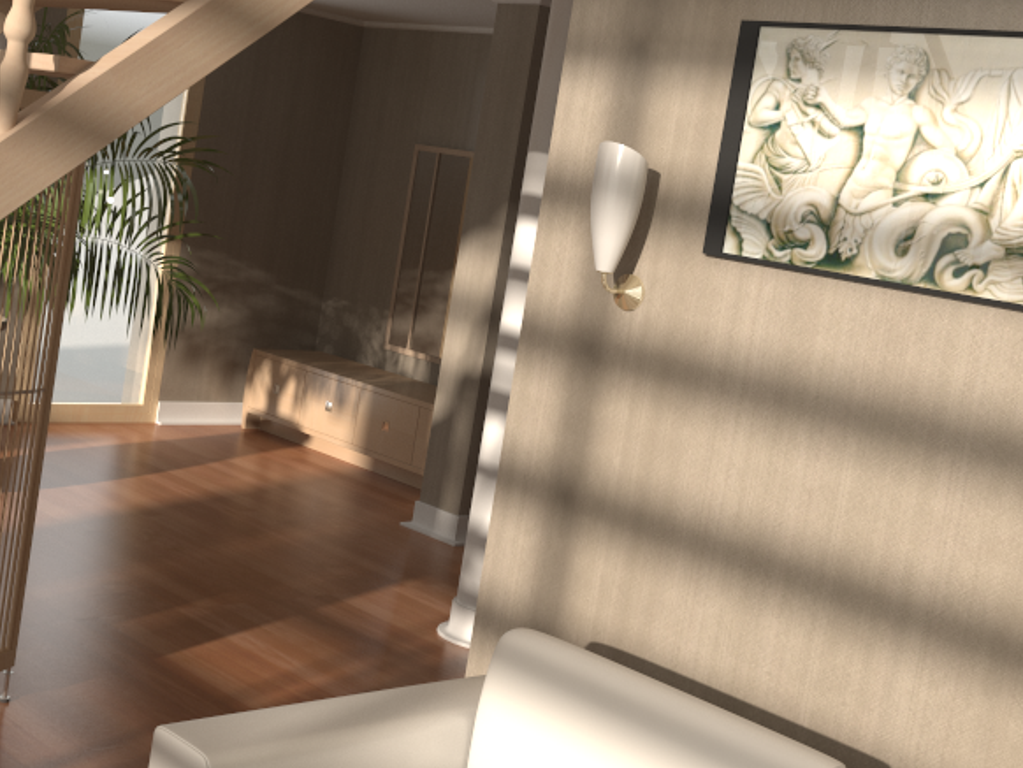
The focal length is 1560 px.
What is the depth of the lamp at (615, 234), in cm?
333.3
